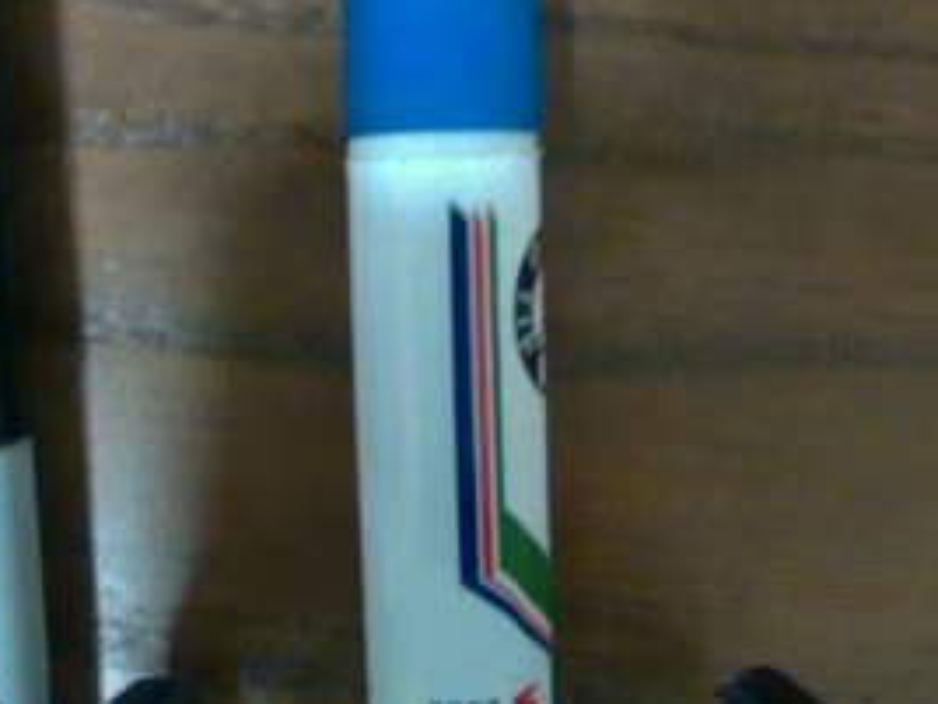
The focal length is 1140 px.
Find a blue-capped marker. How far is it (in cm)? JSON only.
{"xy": [442, 243], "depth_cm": 8.3}
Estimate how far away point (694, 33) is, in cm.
9.7
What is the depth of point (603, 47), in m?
0.097
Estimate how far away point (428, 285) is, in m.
0.083
